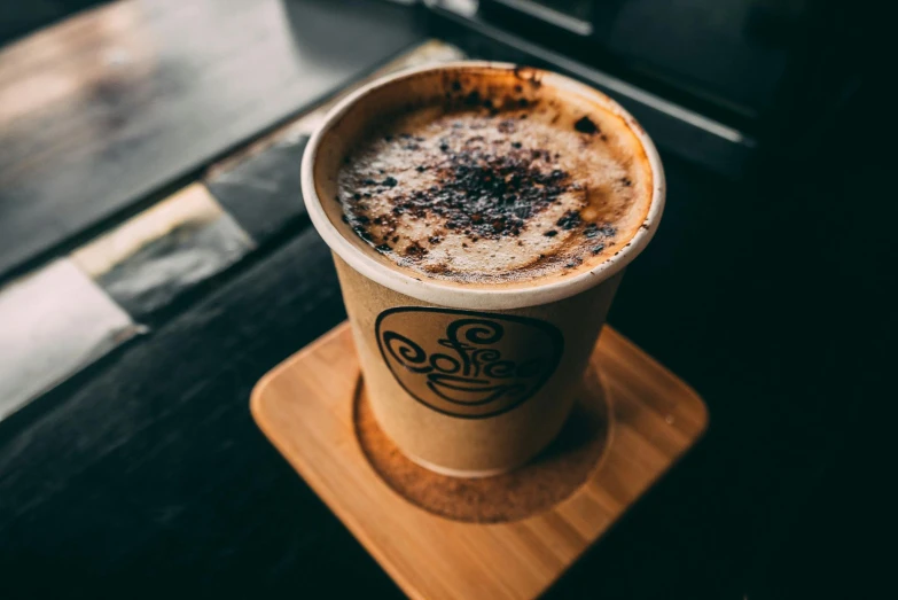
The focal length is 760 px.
(1) What length does the white cup rim have?
Options: 8.1 cm | 4.6 cm
Solution: 8.1 cm
(2) the depth at the white cup rim?
Options: 33.3 cm | 16.9 cm | 65.8 cm | 130.0 cm
Solution: 16.9 cm
